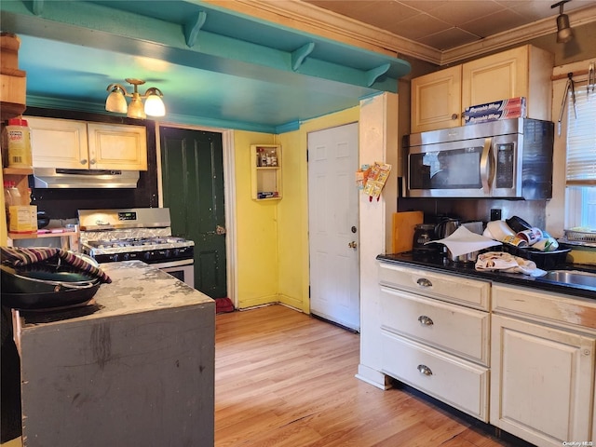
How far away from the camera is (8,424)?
128cm

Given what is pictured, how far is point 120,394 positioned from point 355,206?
281 cm

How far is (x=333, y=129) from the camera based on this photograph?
12.6 ft

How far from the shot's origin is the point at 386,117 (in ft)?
8.43

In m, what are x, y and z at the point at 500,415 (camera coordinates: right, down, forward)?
(1.04, 0.98, 2.00)

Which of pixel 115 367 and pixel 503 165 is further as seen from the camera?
pixel 503 165

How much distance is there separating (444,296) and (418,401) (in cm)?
77

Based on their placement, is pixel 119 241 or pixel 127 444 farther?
pixel 119 241

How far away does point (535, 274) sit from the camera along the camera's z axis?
1.97 meters

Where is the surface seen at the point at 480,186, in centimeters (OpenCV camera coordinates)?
(108, -22, 230)

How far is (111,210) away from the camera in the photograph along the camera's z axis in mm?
3705

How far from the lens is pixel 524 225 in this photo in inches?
91.1

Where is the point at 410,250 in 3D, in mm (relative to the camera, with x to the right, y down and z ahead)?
(784, 186, 2732)

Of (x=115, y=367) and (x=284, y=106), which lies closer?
(x=115, y=367)

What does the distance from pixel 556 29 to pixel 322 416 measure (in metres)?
2.69

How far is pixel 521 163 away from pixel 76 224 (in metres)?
3.57

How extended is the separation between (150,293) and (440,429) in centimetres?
180

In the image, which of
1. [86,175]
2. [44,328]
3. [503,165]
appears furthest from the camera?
[86,175]

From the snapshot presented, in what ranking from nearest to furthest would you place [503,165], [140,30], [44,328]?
[44,328] → [140,30] → [503,165]

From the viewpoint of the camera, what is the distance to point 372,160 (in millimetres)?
2666

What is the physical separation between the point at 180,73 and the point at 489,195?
82.1 inches

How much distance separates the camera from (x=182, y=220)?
4.18 meters

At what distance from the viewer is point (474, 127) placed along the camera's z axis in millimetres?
2326
